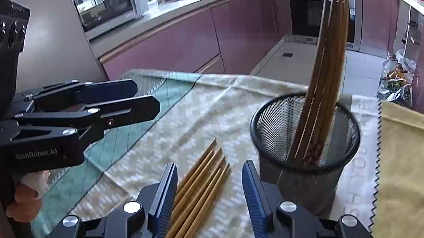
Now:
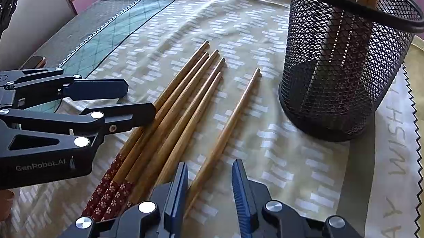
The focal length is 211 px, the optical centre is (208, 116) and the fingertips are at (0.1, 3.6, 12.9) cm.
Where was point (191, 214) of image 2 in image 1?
out of view
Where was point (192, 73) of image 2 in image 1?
[202, 166]
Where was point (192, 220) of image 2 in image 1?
out of view
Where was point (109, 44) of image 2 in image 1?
[139, 128]
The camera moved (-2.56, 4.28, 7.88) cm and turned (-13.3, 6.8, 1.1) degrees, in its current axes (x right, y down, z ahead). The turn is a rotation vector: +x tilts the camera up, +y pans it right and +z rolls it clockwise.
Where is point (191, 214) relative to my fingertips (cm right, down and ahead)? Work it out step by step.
Match in image 1: out of view, so can't triangulate
Depth by eye ~ 11.6 cm
Right of the camera ~ -1.0 cm
Down from the camera ~ 5.9 cm
Offset = (right, down, depth) - fingertips = (-1.0, 5.9, 11.6) - (0.1, 3.6, 12.9) = (-1.1, 2.3, -1.3) cm
Would closing now pinch that exact spot? no
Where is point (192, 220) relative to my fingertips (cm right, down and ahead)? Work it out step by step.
Match in image 1: out of view, so can't triangulate
Depth by eye ~ 11.3 cm
Right of the camera ~ -0.9 cm
Down from the camera ~ 6.1 cm
Offset = (right, down, depth) - fingertips = (-0.9, 6.1, 11.3) - (0.1, 3.6, 12.9) = (-1.0, 2.5, -1.6) cm
Would closing now pinch that exact spot? no
